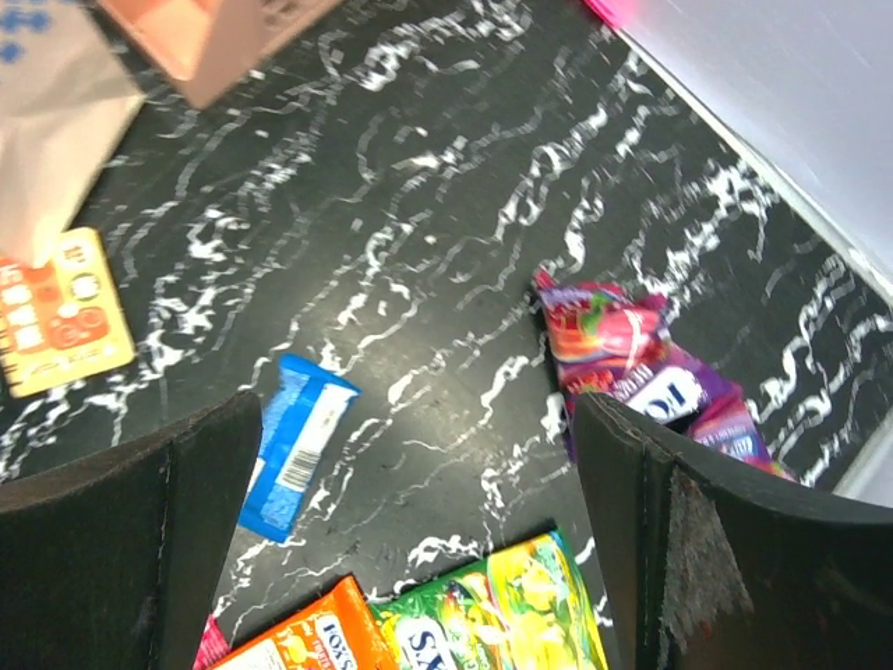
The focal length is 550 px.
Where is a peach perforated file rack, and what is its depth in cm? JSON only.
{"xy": [205, 42], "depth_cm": 36.7}
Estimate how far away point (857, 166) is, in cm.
45.5
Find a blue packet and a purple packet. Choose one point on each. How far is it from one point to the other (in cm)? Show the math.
Blue packet: pixel (311, 401), depth: about 39.3 cm
Purple packet: pixel (667, 390), depth: about 40.9 cm
Gap in the image plane: about 26.2 cm
Depth gap = 40.9 - 39.3 = 1.6 cm
Straight-line distance = sqrt(gap in the image plane^2 + depth gap^2) = sqrt(26.2^2 + 1.6^2) = 26.2 cm
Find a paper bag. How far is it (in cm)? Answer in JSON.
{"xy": [70, 101], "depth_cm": 35.6}
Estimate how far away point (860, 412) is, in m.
0.489
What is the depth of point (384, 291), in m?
0.432
